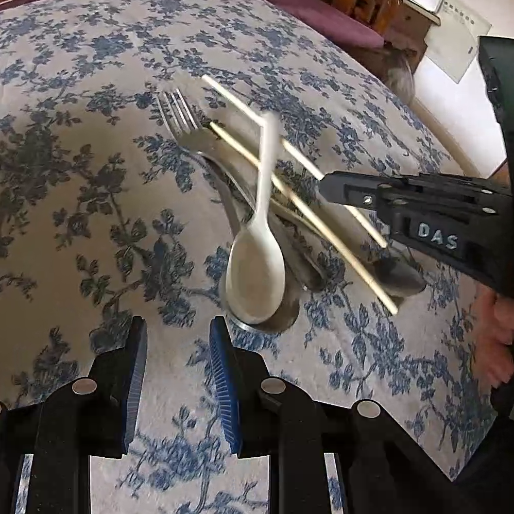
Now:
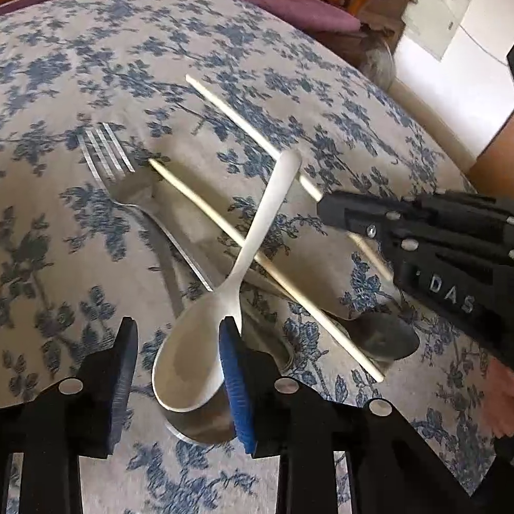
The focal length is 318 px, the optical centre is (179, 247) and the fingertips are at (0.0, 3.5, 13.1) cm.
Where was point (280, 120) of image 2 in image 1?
[312, 109]
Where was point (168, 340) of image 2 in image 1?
[228, 257]
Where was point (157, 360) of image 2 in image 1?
[219, 269]
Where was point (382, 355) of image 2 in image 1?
[396, 290]
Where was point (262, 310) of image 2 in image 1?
[301, 242]
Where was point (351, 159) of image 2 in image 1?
[370, 146]
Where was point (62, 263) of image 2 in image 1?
[136, 190]
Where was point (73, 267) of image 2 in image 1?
[146, 194]
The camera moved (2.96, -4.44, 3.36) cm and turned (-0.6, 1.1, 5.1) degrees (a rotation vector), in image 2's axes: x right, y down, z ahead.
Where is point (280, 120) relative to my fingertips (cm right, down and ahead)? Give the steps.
Same point in image 1: (312, 109)
Lens distortion: too large to triangulate
Depth: about 23.7 cm
Right of the camera: about 8.3 cm
Down from the camera: about -10.4 cm
Offset = (right, down, depth) - fingertips = (8.3, -10.4, 23.7) - (0.0, 3.5, 13.1) = (8.3, -13.9, 10.6) cm
Between the fingers? no
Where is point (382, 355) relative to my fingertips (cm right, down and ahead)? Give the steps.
Same point in image 1: (396, 290)
Lens distortion: too large to triangulate
Depth: about 13.8 cm
Right of the camera: about 10.9 cm
Down from the camera: about 5.8 cm
Offset = (right, down, depth) - fingertips = (10.9, 5.8, 13.8) - (0.0, 3.5, 13.1) = (10.9, 2.3, 0.7) cm
Between the fingers? no
